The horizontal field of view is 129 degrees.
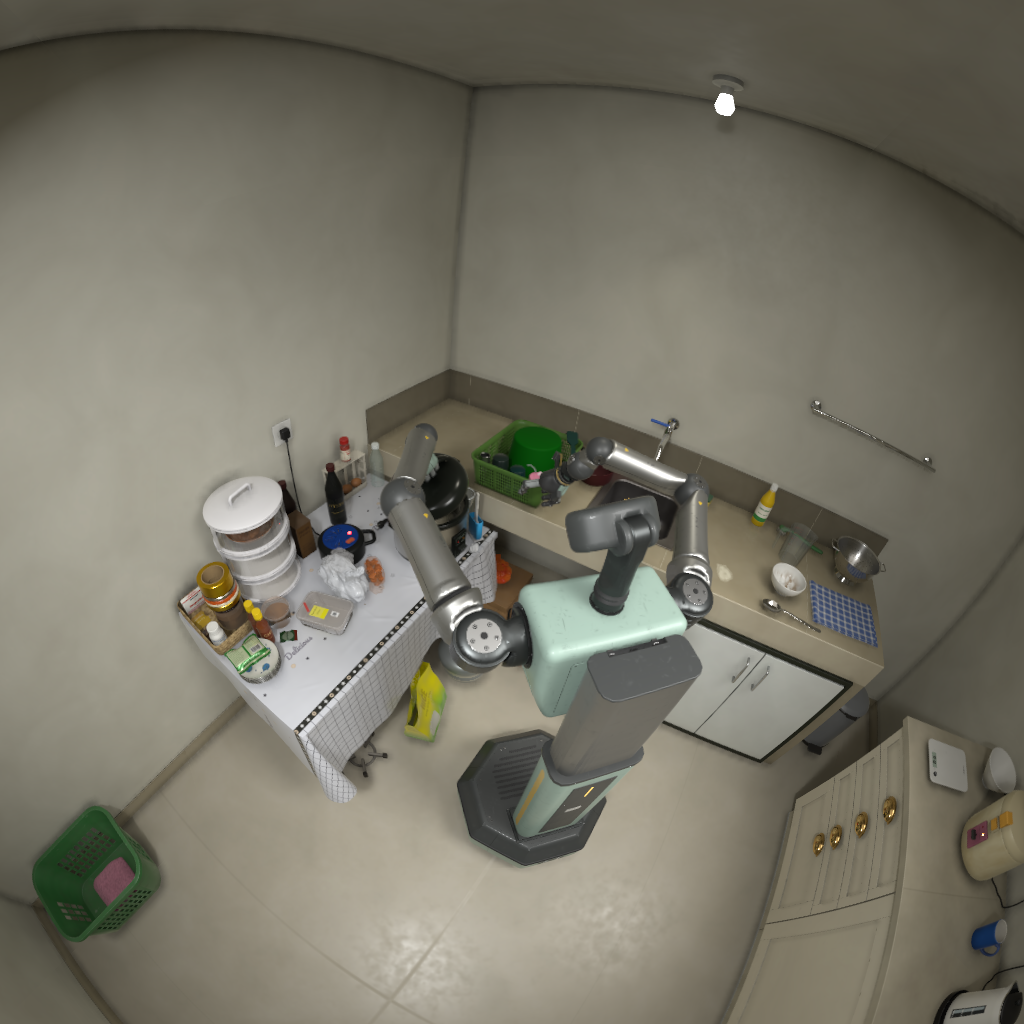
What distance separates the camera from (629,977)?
100.1 cm

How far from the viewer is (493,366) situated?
215.6cm

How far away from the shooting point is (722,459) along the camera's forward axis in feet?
5.964

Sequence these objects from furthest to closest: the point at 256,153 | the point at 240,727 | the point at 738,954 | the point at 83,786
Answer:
the point at 240,727
the point at 738,954
the point at 83,786
the point at 256,153

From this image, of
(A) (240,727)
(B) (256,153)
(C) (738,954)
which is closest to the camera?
(B) (256,153)

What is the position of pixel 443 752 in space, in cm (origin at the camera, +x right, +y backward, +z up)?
(-29.3, -174.2, -103.0)

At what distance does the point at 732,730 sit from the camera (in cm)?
172.0

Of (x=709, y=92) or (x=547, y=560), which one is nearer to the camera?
(x=709, y=92)

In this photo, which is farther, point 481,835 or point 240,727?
point 240,727

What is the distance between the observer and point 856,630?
1.333m

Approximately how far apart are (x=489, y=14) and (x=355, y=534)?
5.707 feet

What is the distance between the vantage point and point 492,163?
157.9 cm

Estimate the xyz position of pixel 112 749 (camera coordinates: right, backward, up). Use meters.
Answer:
(-1.501, -1.062, -0.892)

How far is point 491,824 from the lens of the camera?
1309 millimetres

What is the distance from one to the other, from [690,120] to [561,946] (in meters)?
3.073

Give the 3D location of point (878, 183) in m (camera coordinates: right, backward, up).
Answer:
(1.284, -0.911, 1.151)

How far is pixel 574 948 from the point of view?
110.9cm

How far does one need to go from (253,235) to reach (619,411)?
1.605 m

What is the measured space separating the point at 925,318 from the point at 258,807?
126.84 inches

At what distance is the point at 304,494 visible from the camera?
1708mm

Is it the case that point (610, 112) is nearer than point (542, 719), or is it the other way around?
point (610, 112)

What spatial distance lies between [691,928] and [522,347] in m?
2.647

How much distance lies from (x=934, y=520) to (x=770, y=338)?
3.637 ft
